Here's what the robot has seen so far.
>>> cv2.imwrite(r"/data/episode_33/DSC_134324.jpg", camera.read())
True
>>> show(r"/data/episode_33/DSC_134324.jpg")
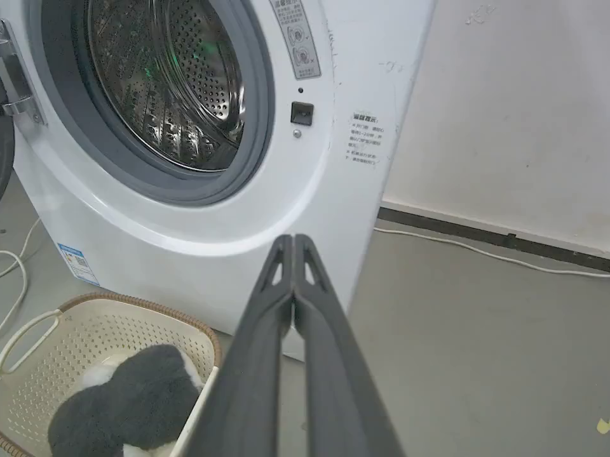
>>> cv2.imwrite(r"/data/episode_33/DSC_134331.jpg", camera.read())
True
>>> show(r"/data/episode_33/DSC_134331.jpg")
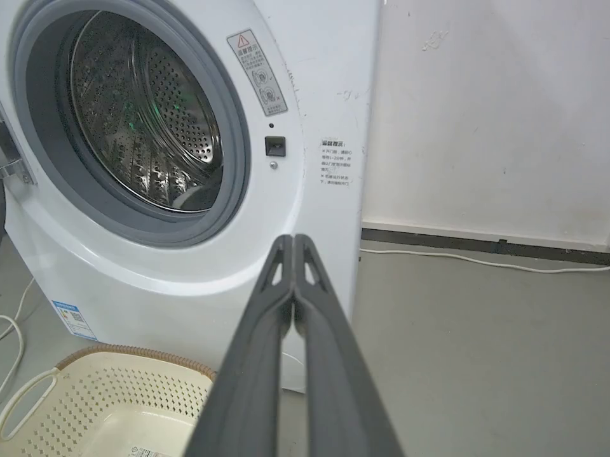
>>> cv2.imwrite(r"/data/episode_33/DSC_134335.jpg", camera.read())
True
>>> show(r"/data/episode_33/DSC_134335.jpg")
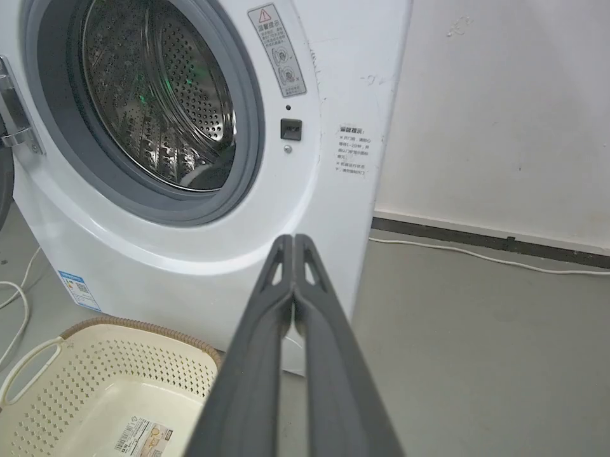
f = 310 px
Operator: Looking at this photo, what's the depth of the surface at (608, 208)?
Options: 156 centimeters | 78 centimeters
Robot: 78 centimeters
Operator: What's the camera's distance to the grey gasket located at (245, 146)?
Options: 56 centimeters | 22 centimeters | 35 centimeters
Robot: 35 centimeters
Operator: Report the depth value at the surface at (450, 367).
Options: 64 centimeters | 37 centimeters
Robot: 64 centimeters
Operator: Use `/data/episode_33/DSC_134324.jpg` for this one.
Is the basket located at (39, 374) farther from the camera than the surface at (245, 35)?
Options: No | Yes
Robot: Yes
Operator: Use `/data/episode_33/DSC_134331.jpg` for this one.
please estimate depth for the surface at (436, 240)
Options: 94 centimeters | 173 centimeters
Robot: 94 centimeters
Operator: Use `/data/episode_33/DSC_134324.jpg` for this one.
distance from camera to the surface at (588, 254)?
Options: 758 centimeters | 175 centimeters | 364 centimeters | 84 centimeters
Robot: 84 centimeters
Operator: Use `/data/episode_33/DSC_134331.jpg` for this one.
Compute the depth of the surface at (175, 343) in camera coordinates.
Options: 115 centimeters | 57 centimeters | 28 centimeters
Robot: 57 centimeters
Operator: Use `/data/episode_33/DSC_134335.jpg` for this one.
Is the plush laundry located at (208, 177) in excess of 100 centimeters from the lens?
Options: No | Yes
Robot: No
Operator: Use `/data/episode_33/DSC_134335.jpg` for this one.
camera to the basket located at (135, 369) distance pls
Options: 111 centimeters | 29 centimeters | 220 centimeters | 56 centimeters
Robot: 56 centimeters
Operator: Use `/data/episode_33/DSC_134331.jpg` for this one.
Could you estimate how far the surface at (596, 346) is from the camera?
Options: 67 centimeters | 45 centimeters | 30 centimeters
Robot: 67 centimeters
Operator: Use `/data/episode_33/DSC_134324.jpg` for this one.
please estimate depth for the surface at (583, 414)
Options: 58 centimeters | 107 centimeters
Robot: 58 centimeters
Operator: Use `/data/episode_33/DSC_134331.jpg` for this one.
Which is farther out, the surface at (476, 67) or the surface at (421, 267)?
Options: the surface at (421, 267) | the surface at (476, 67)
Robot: the surface at (421, 267)
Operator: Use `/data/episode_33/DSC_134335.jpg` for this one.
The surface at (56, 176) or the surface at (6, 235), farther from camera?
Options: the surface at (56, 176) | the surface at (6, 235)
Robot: the surface at (6, 235)
